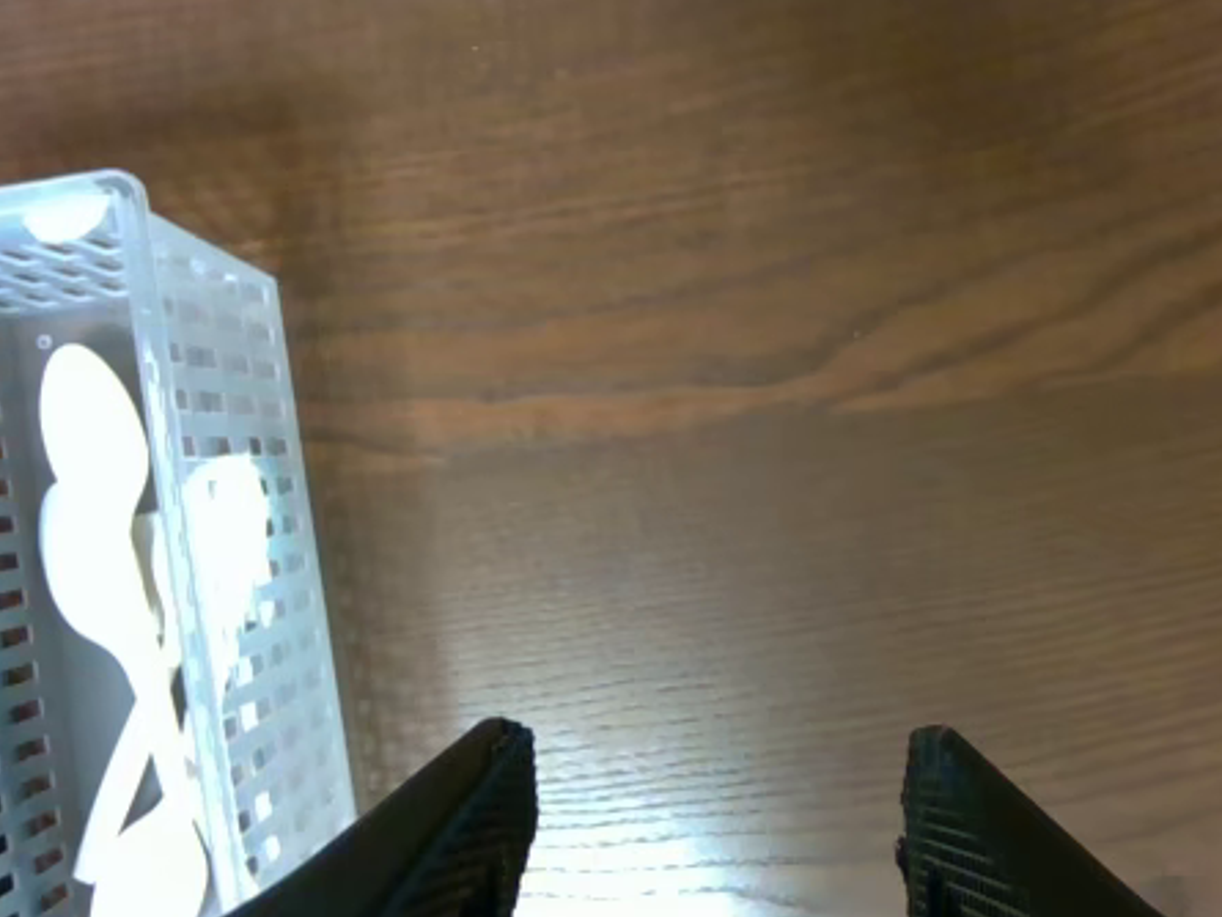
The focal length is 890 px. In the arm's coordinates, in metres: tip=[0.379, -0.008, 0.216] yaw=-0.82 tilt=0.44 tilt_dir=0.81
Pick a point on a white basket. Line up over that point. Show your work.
White basket: pixel (4, 273)
Spot straight below the gripper: (732, 569)
Error right in the image ≈ -0.231 m
Error up in the image ≈ 0.095 m
Image right, in the arm's axes = (cos(yaw), sin(yaw)) = (cos(-0.82), sin(-0.82)) = (0.682, -0.731)
Image up, in the arm's axes = (-sin(yaw), cos(yaw)) = (0.731, 0.682)
Move = error right × image right + error up × image up = -0.231 × (0.682, -0.731) + 0.095 × (0.731, 0.682) = (-0.088, 0.234) m
Goal = tip + move = (0.379, -0.008) + (-0.088, 0.234) = (0.291, 0.226) m
Length of the move = √((-0.088)² + 0.234²) = 0.250 m
Lined up before the move (within 0.02 m)? 0.250 ≥ 0.02, so no
